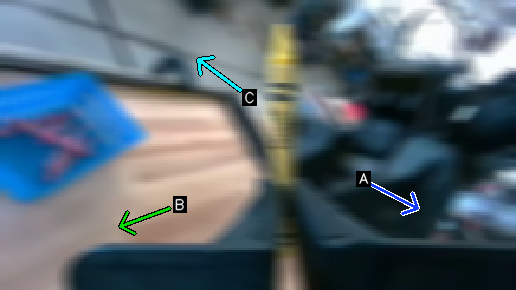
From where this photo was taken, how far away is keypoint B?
33 centimetres
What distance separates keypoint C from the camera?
270 centimetres
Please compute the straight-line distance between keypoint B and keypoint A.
33 centimetres
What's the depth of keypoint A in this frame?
15 centimetres
